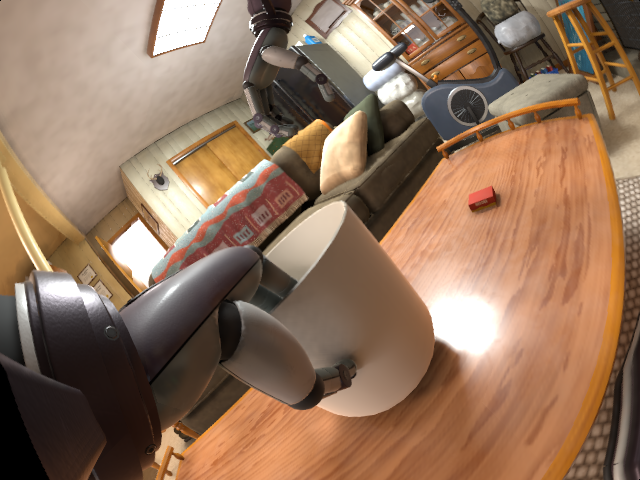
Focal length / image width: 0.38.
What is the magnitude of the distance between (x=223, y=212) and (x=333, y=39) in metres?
2.570

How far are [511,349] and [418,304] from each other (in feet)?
0.398

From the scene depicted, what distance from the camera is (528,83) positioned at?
2.209 ft

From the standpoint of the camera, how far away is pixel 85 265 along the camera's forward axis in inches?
81.26

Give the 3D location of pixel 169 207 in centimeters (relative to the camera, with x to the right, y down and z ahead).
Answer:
(-182.9, -39.5, 251.2)

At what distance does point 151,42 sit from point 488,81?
2517mm

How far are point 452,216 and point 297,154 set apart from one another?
3.550 feet

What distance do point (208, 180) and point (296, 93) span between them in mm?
1637

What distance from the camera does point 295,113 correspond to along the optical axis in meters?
2.375

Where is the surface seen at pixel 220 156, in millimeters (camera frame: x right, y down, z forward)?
(-1413, -1186, 3077)

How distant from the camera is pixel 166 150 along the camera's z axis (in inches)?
102.50

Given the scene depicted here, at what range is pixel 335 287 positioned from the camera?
0.509ft

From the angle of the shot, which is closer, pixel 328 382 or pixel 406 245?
pixel 328 382

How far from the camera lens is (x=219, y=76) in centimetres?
244.4

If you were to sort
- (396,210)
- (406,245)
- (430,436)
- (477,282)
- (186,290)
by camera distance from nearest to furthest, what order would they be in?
(186,290) < (430,436) < (477,282) < (406,245) < (396,210)

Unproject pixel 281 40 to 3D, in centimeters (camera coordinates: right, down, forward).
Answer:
(-5.6, -29.0, 26.2)

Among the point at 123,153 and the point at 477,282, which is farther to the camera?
the point at 123,153

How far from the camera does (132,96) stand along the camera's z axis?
1502mm

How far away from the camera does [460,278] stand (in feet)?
1.023

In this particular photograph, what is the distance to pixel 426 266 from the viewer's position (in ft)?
1.294

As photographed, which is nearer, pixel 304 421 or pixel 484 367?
pixel 484 367

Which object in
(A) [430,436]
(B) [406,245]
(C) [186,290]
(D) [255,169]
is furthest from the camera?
(D) [255,169]

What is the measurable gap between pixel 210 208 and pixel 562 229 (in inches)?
54.15
